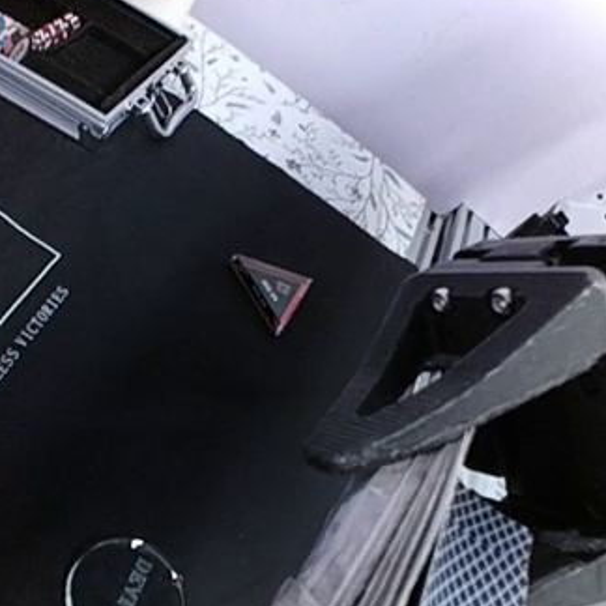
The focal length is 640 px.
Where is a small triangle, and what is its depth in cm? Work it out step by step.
Position in the image: (274, 288)
Endpoints: (235, 274), (296, 308)
Apparent size = √((296 - 235)² + (308 - 274)²) = 70 px
True size ≈ 5.1 cm
Depth = focal length × true size / apparent size = 640 × 5.1 / 70 = 46.6 cm
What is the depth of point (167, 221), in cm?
45.6
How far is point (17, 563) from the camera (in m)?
0.27
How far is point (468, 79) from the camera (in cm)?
68.3
